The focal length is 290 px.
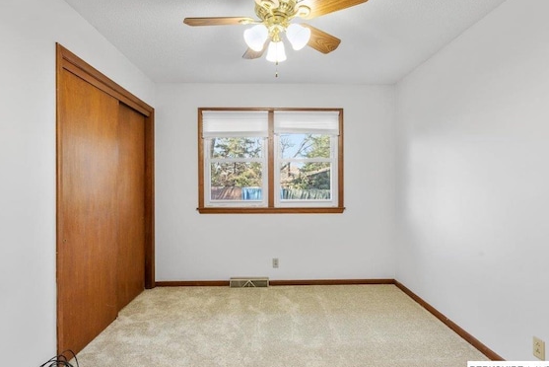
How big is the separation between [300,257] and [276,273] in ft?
1.20

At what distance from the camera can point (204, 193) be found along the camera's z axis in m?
3.74

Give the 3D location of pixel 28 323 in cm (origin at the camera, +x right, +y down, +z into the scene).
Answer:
(-147, 83, 171)

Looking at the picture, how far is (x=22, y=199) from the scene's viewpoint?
167cm

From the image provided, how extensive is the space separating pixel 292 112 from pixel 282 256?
6.18 ft

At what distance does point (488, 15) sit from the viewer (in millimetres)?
2154

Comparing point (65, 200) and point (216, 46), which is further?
point (216, 46)

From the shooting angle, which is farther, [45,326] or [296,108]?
[296,108]

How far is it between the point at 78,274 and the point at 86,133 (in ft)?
3.65

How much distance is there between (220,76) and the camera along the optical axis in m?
3.45

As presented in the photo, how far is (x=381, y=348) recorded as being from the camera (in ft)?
7.47

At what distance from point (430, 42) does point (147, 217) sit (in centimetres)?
361

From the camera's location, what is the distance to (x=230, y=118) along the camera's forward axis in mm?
3755

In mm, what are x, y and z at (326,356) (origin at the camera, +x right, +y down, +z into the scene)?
(394, 1302, 2167)

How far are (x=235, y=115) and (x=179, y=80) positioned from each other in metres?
0.81

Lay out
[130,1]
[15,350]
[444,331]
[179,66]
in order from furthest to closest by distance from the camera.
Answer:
[179,66]
[444,331]
[130,1]
[15,350]

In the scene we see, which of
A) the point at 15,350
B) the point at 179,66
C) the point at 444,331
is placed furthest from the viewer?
the point at 179,66

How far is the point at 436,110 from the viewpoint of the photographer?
286 cm

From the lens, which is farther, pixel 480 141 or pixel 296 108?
pixel 296 108

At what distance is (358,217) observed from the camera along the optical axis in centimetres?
378

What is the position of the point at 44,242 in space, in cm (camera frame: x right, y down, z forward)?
(-148, 38, 185)

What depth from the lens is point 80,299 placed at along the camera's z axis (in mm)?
2243

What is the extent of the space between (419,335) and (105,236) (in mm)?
2892
